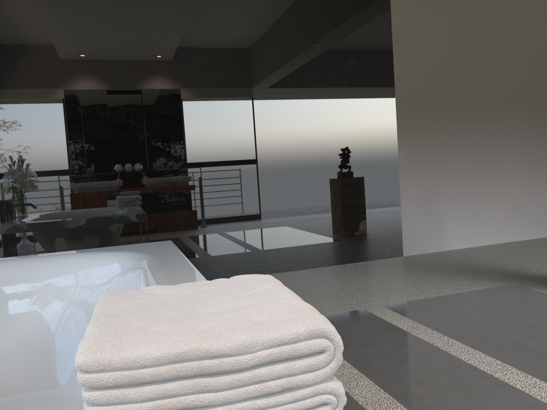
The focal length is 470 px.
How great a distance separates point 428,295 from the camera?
9.52 ft

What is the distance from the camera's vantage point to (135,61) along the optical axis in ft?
11.3

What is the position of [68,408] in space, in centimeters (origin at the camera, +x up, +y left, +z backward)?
(-74, 73, -167)

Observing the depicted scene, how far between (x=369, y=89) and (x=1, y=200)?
294cm

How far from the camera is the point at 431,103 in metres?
4.23

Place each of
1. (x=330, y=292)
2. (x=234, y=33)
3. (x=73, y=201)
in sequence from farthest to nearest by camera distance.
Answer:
(x=234, y=33) > (x=73, y=201) > (x=330, y=292)

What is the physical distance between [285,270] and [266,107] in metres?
1.33

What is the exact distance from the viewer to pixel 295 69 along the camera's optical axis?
3820 millimetres

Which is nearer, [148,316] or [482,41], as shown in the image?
[148,316]

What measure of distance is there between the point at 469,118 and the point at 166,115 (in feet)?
8.97

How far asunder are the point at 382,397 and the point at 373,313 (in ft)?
3.20

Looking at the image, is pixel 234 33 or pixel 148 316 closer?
pixel 148 316

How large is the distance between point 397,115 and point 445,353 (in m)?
2.56

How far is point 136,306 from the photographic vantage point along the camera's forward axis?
68 centimetres

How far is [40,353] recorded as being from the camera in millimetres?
1944

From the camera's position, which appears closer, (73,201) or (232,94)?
(73,201)

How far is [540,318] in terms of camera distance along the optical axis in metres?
2.36

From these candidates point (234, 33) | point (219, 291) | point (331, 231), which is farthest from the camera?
point (331, 231)

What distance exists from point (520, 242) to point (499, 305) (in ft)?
7.27

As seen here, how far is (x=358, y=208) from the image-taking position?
4037 mm

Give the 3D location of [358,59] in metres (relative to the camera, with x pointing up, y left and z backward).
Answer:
(1.19, -0.72, -3.99)

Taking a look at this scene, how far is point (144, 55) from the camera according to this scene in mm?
3458

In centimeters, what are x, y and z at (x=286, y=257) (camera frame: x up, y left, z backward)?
(-46, -11, -385)
